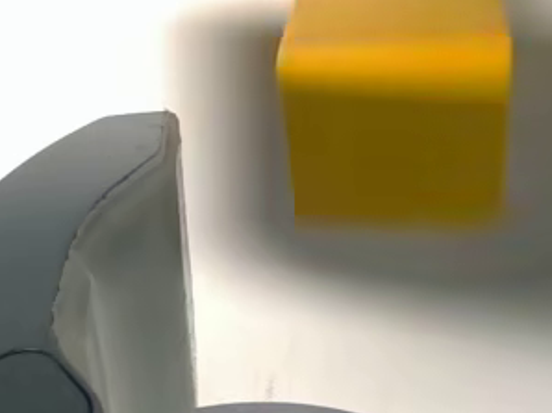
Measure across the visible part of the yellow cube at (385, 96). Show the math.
Actual size: about 3.9 cm
Endpoints: (282, 96), (508, 96)
Size in pixels = 508 - 282 = 226 px
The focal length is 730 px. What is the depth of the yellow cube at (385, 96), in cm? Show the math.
Depth = focal length * actual size / size in pixels = 730 * 3.9 / 226 = 12.6 cm
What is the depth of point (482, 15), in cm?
13.5
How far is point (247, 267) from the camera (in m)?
0.219
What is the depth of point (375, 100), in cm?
13.0
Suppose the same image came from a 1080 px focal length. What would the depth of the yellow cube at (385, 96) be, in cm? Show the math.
Depth = focal length * actual size / size in pixels = 1080 * 3.9 / 226 = 18.6 cm
